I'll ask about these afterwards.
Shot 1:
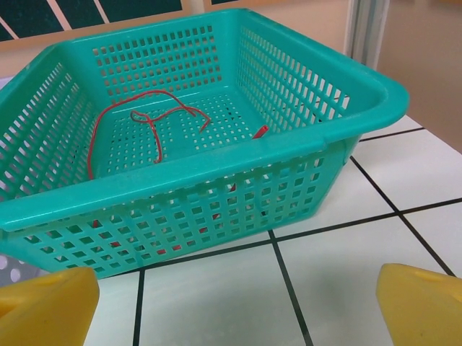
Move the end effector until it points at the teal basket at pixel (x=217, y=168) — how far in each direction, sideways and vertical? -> 0.3 inches left, then 0.8 inches up
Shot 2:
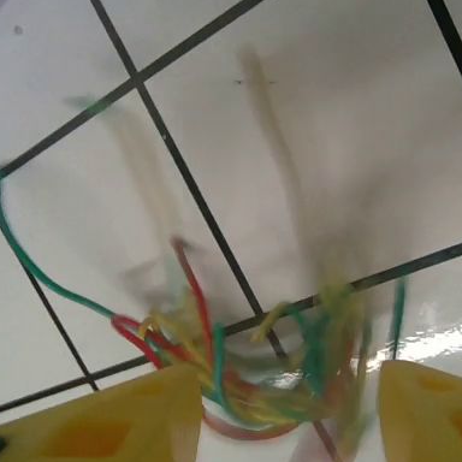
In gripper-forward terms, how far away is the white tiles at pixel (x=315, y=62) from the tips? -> Approximately 3.4 inches
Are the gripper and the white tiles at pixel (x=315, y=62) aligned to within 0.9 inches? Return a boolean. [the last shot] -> False
